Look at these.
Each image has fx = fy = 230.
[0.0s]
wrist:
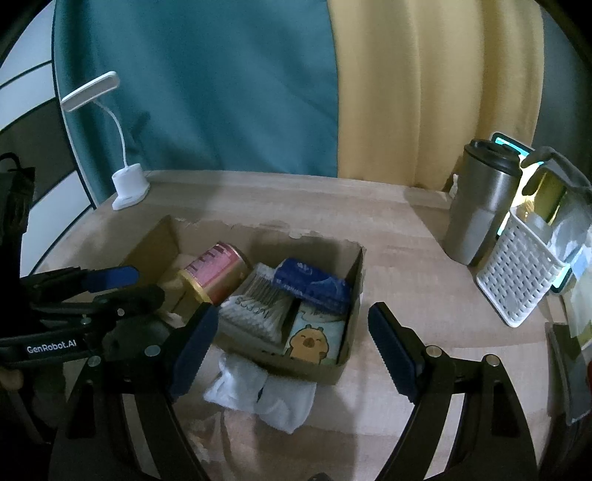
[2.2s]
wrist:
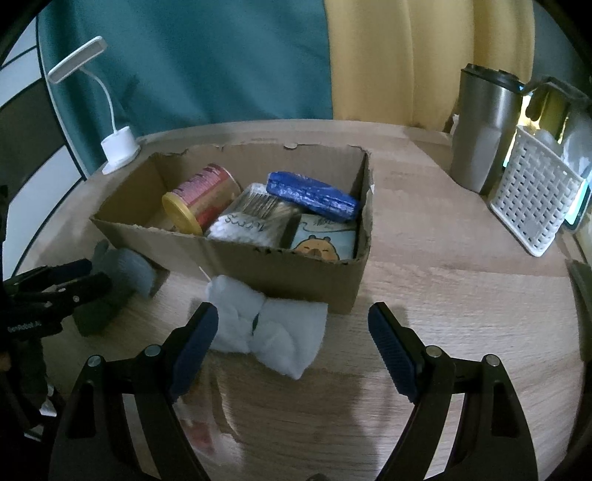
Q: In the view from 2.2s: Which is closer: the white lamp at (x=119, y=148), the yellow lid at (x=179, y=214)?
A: yellow lid
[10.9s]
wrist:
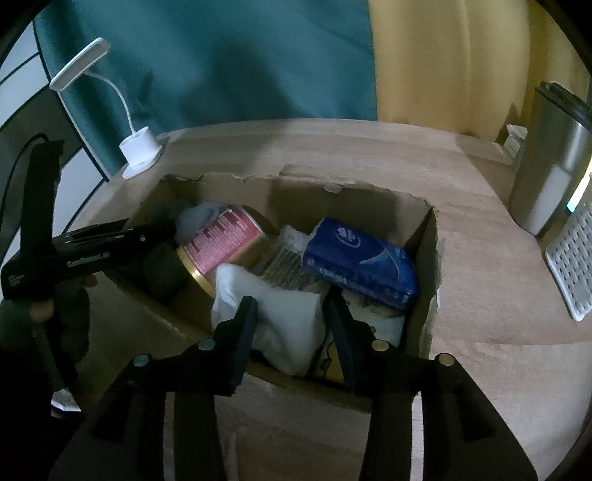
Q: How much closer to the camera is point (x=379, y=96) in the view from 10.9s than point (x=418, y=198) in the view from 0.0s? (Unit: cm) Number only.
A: 9.3
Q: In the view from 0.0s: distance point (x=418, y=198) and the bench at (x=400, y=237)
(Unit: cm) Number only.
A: 14.2
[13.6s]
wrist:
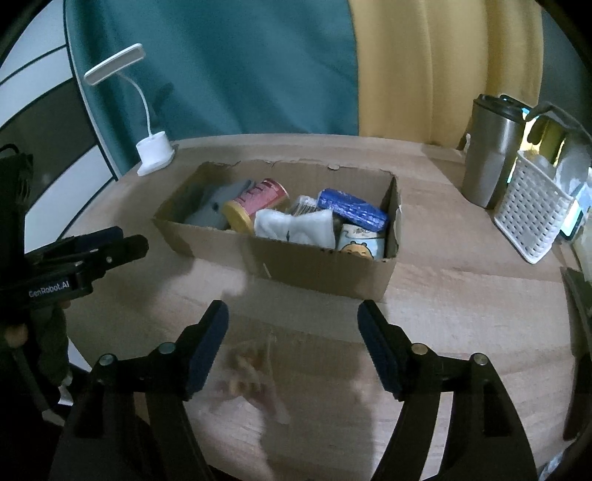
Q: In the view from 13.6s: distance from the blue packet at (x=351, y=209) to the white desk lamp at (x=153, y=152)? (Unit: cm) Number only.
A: 52.2
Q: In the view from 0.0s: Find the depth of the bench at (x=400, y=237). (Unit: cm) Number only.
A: 31.7
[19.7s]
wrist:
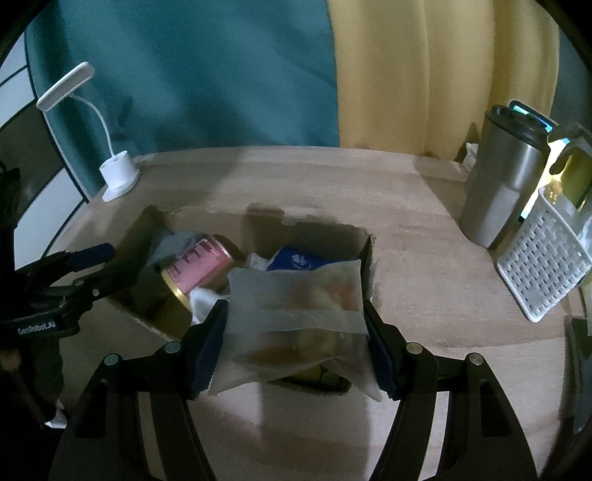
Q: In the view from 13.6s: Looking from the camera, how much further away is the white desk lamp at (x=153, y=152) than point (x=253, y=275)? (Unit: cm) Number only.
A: 22.8
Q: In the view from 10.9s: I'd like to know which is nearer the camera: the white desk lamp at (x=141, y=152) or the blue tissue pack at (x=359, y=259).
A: blue tissue pack
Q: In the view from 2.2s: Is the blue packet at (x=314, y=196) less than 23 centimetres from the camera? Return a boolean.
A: true
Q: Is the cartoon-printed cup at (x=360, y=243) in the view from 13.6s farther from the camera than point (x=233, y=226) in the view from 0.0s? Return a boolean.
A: false
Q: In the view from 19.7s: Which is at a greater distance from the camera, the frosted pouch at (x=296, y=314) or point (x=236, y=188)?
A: point (x=236, y=188)
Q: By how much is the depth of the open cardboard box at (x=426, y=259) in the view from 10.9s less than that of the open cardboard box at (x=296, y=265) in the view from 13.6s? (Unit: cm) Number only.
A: 6.4
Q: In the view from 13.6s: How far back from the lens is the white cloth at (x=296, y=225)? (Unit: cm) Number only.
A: 19.7
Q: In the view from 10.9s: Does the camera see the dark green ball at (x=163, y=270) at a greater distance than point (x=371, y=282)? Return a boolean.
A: true
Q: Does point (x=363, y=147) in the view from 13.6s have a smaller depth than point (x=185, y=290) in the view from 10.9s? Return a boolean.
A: false
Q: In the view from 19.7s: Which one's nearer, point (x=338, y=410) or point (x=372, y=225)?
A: point (x=338, y=410)
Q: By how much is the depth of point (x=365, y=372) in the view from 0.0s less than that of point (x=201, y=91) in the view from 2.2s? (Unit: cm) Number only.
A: 22.5
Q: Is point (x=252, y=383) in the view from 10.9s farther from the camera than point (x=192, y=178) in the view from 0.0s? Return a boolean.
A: false
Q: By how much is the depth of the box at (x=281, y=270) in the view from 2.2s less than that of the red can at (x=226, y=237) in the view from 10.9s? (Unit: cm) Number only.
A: 3.7
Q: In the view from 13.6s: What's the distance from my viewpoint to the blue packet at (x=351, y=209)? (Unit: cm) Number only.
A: 21.4
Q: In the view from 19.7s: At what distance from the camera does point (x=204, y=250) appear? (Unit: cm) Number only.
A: 19.5
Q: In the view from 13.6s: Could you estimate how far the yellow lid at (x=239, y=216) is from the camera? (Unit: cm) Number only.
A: 22.7
